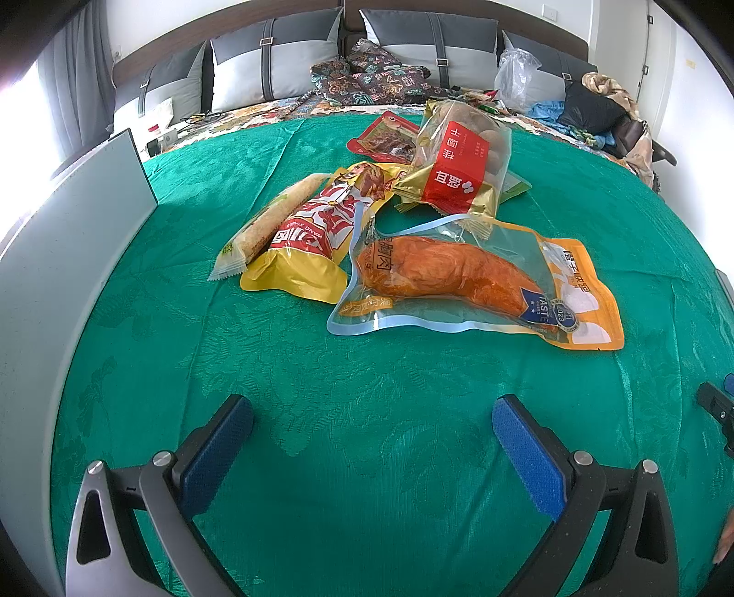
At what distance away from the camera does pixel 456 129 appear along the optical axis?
0.158 m

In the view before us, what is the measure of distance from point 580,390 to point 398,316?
10.3 cm

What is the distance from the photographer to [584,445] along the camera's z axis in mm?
95

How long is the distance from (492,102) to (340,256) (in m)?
1.038

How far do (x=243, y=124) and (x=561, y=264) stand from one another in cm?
86.3

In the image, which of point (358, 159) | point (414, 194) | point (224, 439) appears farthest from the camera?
point (358, 159)

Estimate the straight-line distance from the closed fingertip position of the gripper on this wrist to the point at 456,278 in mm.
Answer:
68

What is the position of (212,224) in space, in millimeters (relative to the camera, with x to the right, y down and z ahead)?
(-125, -72, 192)

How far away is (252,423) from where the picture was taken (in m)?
0.106

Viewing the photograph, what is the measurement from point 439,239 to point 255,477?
0.486ft

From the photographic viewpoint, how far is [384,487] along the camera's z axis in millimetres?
93

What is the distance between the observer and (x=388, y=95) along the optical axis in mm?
662

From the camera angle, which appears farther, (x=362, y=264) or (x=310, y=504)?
(x=362, y=264)

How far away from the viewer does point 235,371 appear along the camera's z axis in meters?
0.121

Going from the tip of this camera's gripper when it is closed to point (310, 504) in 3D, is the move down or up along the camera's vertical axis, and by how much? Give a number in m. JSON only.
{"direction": "down", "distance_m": 0.037}

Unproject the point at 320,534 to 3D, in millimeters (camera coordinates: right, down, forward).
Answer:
(-18, 82, 81)

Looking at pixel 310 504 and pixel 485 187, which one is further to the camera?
pixel 485 187

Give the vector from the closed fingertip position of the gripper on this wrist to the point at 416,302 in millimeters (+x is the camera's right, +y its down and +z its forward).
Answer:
(22, -41, 4)

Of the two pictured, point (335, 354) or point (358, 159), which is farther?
point (358, 159)

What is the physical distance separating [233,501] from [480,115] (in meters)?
0.283

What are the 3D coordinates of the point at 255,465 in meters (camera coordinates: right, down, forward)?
(-0.046, 0.061, 0.096)

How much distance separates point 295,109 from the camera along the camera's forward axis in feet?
2.185

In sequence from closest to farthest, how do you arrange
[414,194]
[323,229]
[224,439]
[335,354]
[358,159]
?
[224,439] → [335,354] → [323,229] → [414,194] → [358,159]

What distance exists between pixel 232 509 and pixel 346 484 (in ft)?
0.162

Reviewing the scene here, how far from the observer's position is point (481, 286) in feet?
0.442

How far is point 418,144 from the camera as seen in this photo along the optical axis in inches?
7.68

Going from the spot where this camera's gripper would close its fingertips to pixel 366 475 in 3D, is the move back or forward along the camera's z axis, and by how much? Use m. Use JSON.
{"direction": "back", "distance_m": 0.035}
